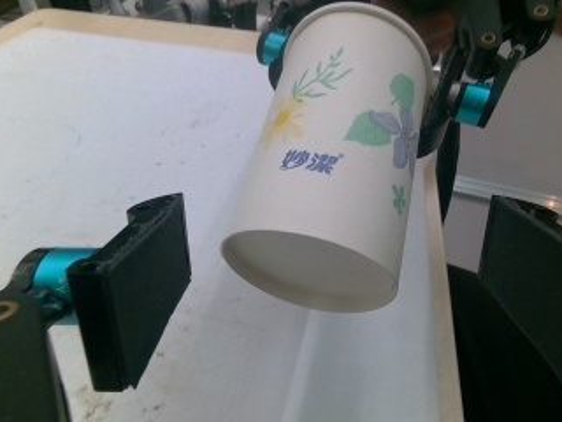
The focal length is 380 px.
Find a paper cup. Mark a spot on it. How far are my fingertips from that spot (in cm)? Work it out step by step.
Where the fingertips would meet: at (333, 236), depth ≈ 11.4 cm
Paper cup: at (315, 241), depth ≈ 9.8 cm
Ahead = object depth − fingertip depth = 9.8 − 11.4 = -1.6 cm
Right of the fingertips ≈ -0.6 cm
Down from the fingertips ≈ 0.1 cm
Straight-line distance = √(ahead² + right² + down²) = √((-1.6)² + (-0.6)² + 0.1²) = 1.7 cm
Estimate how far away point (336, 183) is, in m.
0.103
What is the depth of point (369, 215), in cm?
10.3
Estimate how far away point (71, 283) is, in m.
0.067
